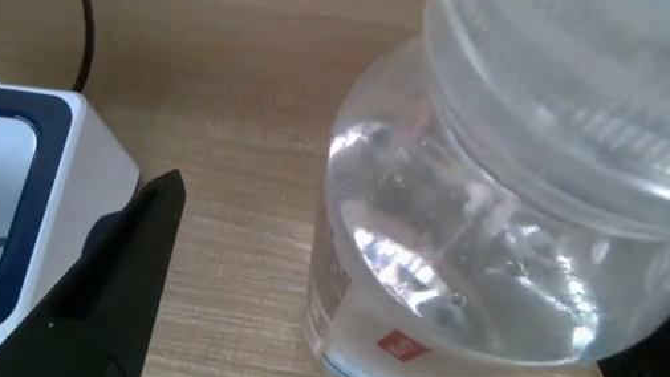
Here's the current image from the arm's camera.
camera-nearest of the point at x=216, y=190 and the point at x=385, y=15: The point at x=216, y=190
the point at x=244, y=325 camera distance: 7.8 in
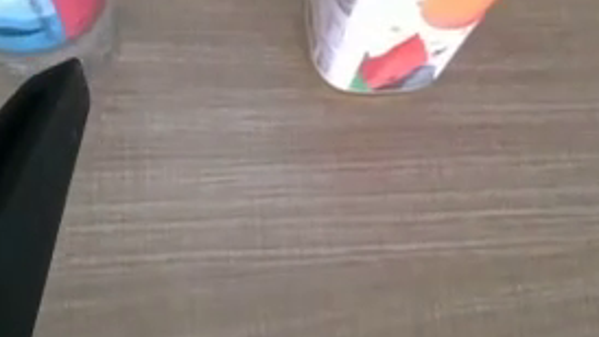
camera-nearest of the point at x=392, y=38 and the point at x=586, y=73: The point at x=392, y=38
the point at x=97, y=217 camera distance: 11.8 in
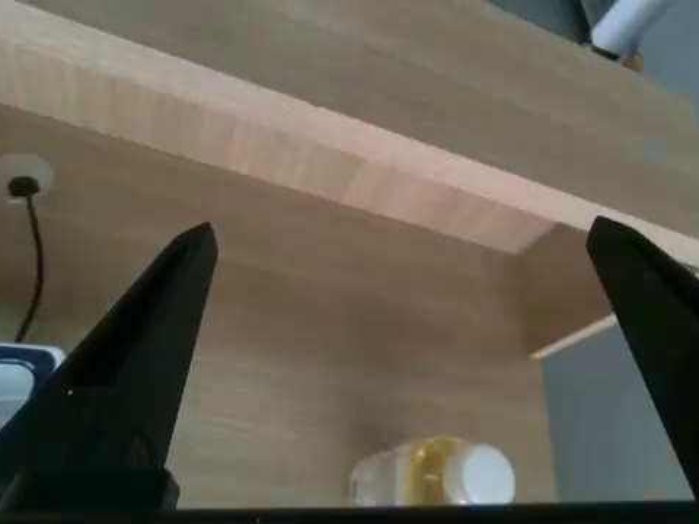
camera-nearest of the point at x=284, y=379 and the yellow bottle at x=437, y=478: The yellow bottle at x=437, y=478
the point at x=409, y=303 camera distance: 21.6 in
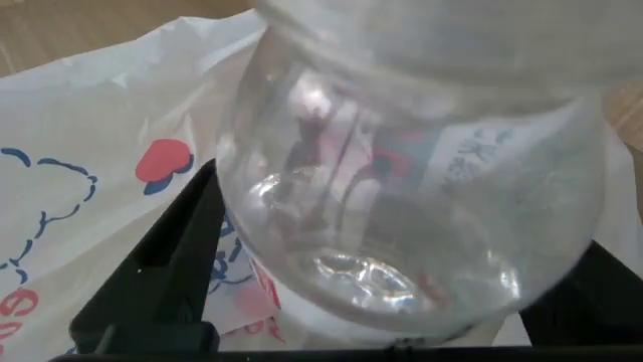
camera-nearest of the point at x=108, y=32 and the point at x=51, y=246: The point at x=51, y=246
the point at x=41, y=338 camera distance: 5.8 in
